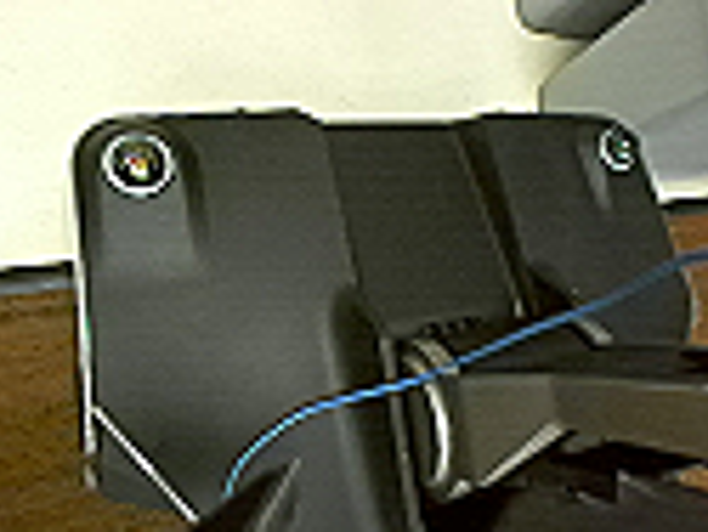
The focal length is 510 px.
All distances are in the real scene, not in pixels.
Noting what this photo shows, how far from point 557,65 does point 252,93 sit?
60.3cm

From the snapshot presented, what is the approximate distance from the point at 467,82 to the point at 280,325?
0.672 meters

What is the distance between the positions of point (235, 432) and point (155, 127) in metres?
0.263

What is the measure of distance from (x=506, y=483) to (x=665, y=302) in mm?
343

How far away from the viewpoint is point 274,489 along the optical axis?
112mm

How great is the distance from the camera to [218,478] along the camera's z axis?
38.8 cm

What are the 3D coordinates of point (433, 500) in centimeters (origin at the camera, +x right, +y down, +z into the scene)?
(6.1, 18.0, 39.1)

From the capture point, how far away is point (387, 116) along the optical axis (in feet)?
2.814

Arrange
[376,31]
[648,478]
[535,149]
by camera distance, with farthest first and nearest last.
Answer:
[376,31]
[535,149]
[648,478]

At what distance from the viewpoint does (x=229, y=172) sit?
461 millimetres

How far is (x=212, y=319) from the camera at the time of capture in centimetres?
42.3

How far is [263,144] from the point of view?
0.478 metres

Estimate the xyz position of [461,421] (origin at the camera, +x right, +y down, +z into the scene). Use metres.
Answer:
(0.076, 0.109, 0.359)

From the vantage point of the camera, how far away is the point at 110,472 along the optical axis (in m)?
0.396

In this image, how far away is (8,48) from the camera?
26.98 inches

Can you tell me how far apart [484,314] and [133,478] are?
1.151 ft

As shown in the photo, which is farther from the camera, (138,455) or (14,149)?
(14,149)

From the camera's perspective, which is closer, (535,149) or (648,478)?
(648,478)

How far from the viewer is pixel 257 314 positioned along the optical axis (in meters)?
0.432

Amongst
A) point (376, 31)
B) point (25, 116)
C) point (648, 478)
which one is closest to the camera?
point (648, 478)

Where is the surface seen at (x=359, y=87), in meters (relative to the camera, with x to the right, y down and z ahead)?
(0.010, -0.294, 0.847)

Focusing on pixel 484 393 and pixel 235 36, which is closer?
pixel 484 393

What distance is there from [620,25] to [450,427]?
0.692 metres
